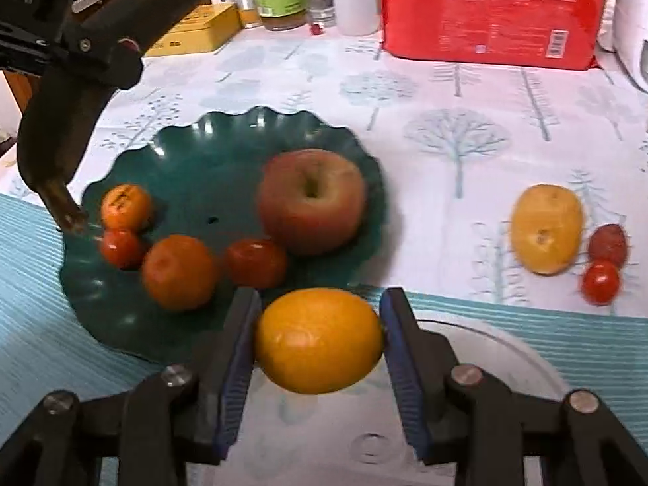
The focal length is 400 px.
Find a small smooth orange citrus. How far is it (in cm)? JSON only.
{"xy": [180, 270], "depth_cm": 21.5}
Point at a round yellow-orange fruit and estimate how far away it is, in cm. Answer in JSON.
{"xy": [319, 339], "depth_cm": 9.9}
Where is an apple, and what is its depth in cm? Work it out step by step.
Position in the image: (312, 193)
Opposite edges: (257, 192), (363, 213)
Apparent size = √((363 - 257)² + (213 - 192)²) = 108 px
Physical size ≈ 6.3 cm
Distance = focal length × physical size / apparent size = 400 × 6.3 / 108 = 23.3 cm
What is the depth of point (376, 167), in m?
0.284
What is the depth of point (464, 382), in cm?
7.4
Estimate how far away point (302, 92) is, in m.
0.429
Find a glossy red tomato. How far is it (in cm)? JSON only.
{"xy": [602, 276], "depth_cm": 19.7}
